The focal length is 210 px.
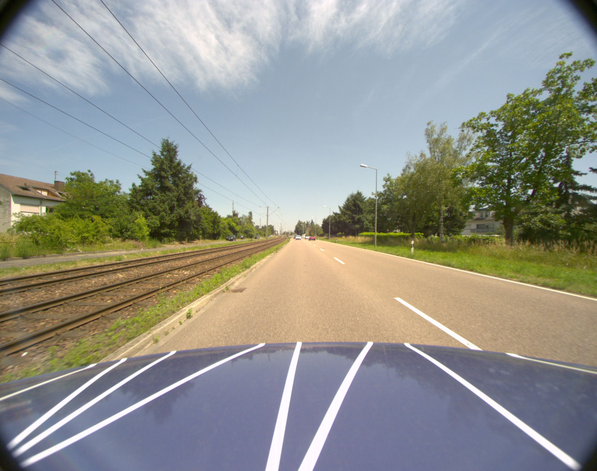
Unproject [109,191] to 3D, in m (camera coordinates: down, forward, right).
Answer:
(-6.88, 30.93, -28.00)

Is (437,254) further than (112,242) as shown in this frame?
No

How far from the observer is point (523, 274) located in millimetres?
7468

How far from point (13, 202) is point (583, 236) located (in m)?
62.6

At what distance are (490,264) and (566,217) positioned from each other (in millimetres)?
12965

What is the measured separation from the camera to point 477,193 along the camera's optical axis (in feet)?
48.1

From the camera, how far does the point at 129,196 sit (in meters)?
30.5

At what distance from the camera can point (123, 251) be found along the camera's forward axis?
62.9 ft

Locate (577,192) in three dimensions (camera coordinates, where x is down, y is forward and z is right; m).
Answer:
(-3.45, 15.83, 20.97)

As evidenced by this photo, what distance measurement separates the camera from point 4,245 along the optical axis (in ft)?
45.0

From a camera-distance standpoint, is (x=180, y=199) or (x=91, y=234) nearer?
(x=91, y=234)

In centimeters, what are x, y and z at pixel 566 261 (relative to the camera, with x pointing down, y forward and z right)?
(95, 857, 1090)

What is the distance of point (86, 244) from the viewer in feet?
56.4

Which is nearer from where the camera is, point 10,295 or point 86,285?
point 10,295

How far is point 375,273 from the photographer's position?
8.85 m

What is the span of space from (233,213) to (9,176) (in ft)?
130

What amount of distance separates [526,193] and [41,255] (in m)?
32.1

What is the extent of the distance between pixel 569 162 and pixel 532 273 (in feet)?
54.7

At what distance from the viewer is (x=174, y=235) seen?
96.2ft

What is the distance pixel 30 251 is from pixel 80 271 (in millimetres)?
7757

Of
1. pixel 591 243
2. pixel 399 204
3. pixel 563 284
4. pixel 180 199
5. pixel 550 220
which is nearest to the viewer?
pixel 563 284

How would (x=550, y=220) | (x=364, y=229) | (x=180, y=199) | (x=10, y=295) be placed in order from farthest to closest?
1. (x=364, y=229)
2. (x=180, y=199)
3. (x=550, y=220)
4. (x=10, y=295)

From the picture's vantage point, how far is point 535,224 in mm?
16236
